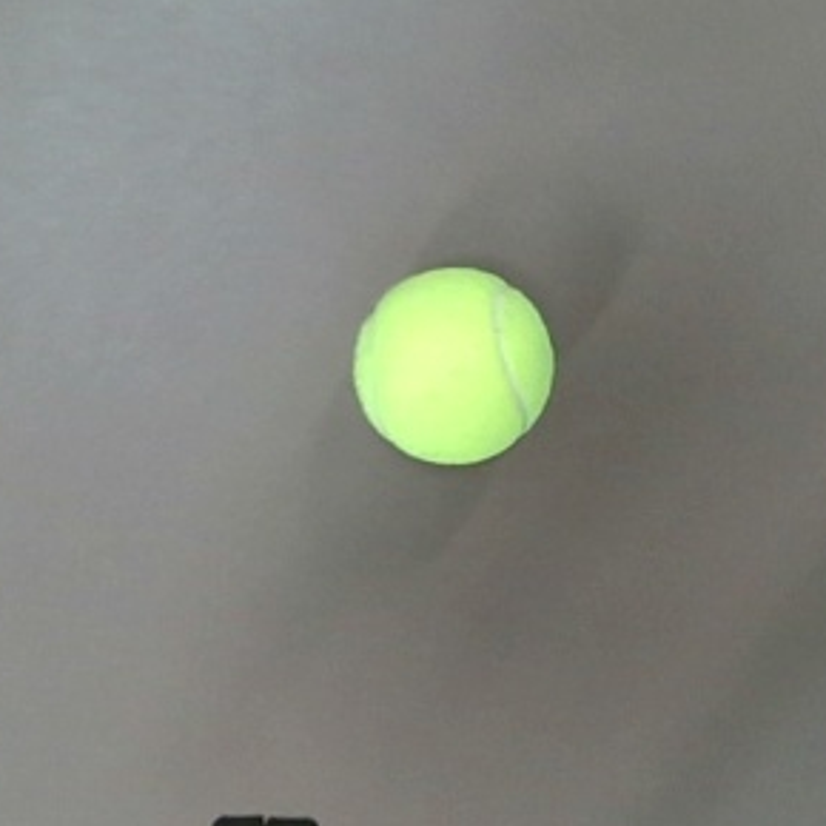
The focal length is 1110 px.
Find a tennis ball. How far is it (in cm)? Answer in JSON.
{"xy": [451, 351], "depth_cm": 33.7}
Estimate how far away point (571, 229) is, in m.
0.377
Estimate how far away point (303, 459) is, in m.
0.394
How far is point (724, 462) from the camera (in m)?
0.401
